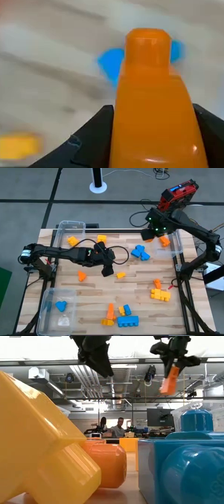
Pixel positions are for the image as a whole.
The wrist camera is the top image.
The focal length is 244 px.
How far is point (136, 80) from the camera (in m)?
0.106
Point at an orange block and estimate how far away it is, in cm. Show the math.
Pixel: (154, 122)
Edges: (114, 120), (196, 120)
Size in the image = 196 - 114 = 82 px
Physical size ~ 3.0 cm
Depth = focal length * physical size / size in the image = 244 * 3.0 / 82 = 8.9 cm
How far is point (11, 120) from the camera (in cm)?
38.4
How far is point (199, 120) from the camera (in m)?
0.089
